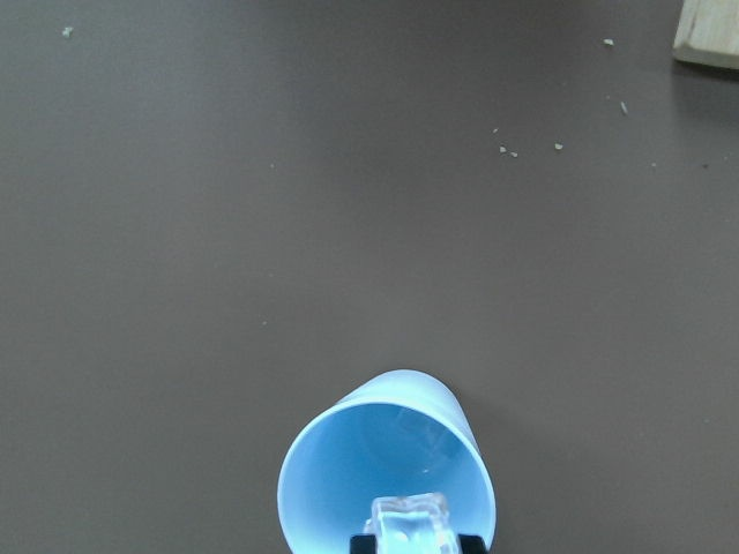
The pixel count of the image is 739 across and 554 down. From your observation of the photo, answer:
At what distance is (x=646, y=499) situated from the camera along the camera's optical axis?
251mm

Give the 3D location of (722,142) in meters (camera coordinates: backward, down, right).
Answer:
(-0.234, -0.059, 0.155)

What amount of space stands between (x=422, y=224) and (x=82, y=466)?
0.236 m

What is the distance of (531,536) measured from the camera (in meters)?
0.262

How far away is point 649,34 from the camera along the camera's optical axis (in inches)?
9.29

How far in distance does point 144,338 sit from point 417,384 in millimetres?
156

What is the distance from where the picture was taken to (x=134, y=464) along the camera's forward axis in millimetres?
298

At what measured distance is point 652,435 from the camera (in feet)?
0.815

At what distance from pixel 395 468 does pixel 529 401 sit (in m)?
0.073

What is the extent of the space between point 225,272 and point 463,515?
16.3cm

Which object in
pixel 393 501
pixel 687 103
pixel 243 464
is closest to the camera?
pixel 393 501

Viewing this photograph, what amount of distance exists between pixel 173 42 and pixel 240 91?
45mm

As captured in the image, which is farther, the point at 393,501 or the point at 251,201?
the point at 251,201

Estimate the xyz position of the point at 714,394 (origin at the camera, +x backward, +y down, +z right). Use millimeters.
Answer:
(-242, 54, 156)

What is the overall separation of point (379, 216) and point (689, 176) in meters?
0.141

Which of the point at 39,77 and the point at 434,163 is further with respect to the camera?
the point at 39,77

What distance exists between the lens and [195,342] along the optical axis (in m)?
0.286

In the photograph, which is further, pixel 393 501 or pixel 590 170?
pixel 590 170

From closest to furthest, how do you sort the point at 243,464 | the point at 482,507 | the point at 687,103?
the point at 482,507 → the point at 687,103 → the point at 243,464

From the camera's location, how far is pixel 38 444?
308 millimetres

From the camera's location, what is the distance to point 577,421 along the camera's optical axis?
0.254 m

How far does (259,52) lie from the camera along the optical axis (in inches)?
10.55

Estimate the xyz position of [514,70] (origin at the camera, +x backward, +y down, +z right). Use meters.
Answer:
(-0.247, -0.095, 0.066)
